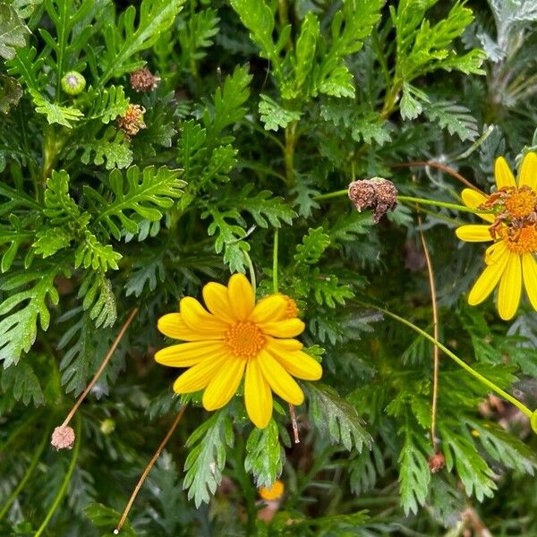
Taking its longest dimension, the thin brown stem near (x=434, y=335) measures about 9 cm.
